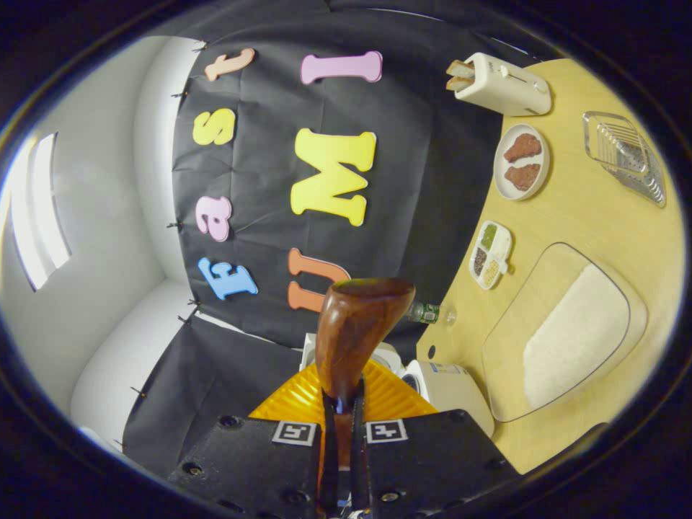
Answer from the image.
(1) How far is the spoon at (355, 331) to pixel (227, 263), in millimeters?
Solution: 1093 millimeters
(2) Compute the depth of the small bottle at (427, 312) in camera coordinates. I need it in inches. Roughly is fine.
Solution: 25 inches
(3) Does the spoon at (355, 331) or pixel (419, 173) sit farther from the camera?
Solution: pixel (419, 173)
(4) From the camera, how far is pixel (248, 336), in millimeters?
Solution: 1010 millimeters
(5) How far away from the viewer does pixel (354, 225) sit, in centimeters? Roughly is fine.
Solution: 83 centimeters
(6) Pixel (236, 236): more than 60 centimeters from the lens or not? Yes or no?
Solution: yes
